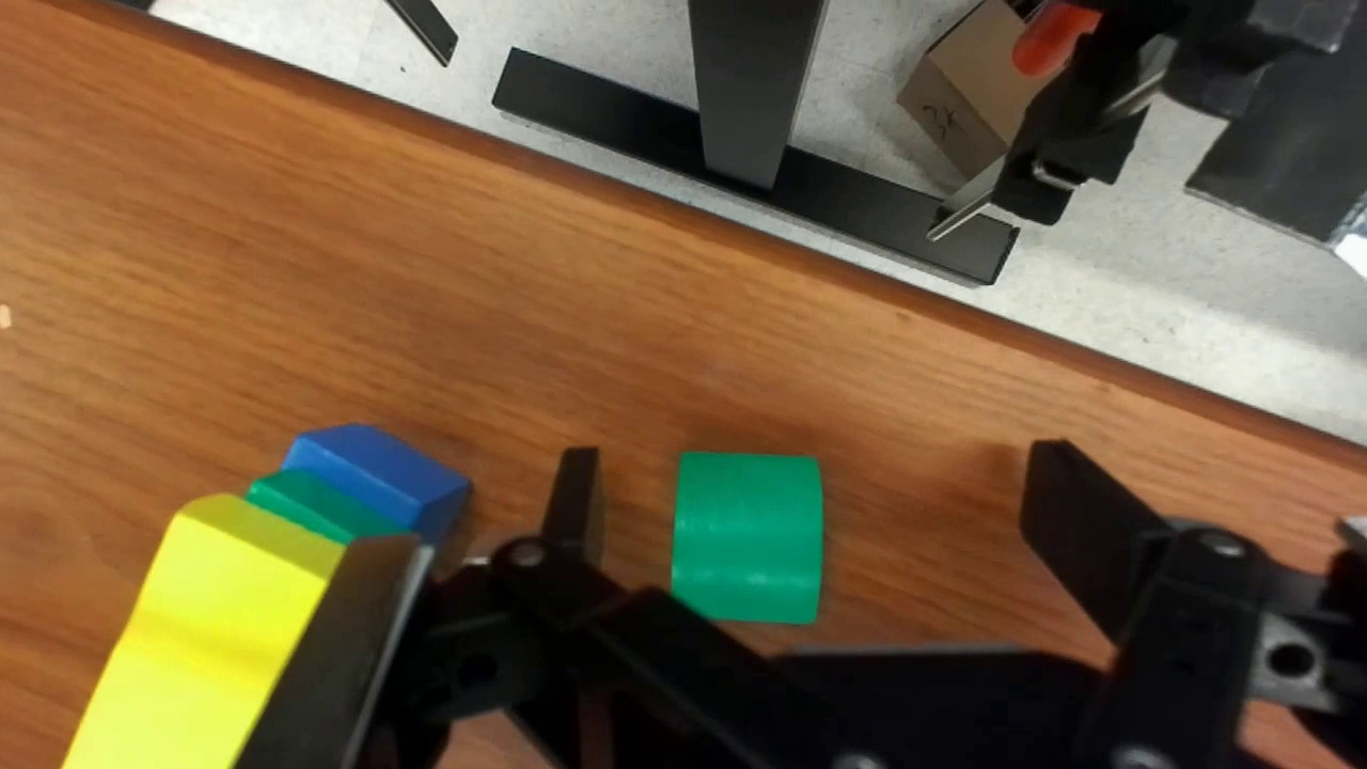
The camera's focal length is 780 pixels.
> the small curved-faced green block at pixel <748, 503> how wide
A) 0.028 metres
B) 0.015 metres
A
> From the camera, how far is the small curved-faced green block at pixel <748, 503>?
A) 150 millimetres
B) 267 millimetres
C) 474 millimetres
A
